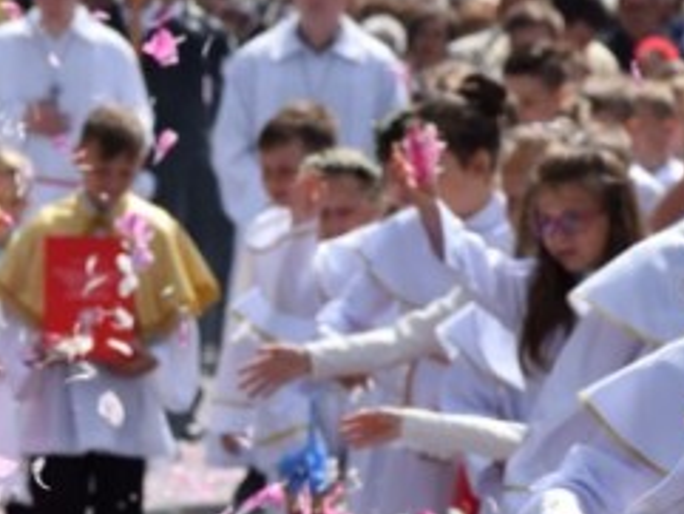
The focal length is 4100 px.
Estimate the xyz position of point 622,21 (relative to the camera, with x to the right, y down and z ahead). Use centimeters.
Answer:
(151, -127, 2221)

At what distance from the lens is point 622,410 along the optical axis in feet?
23.4

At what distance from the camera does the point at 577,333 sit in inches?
354

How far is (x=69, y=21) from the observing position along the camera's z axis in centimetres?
1806

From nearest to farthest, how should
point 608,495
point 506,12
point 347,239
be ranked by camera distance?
point 608,495 < point 347,239 < point 506,12

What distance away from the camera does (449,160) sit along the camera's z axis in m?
11.5

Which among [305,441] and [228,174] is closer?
[305,441]

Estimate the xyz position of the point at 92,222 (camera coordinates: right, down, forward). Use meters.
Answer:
(-0.81, -0.11, 13.31)

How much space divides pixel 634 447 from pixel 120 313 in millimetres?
6349

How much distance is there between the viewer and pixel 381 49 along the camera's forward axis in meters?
18.5

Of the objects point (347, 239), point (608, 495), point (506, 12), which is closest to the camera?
point (608, 495)

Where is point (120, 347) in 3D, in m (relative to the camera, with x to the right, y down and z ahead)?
(-0.72, 0.29, 13.27)

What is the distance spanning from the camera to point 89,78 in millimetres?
18009

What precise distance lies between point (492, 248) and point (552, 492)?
157 inches

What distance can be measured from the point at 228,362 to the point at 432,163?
2859mm

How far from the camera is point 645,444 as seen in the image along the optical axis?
7.08 m

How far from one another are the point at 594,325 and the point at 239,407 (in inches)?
211

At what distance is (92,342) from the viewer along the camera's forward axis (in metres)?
13.3

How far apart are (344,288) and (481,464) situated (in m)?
1.15

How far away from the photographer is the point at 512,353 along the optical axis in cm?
1054

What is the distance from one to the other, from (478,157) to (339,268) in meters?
0.61

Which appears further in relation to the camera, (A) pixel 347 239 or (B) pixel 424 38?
(B) pixel 424 38

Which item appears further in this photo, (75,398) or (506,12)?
(506,12)
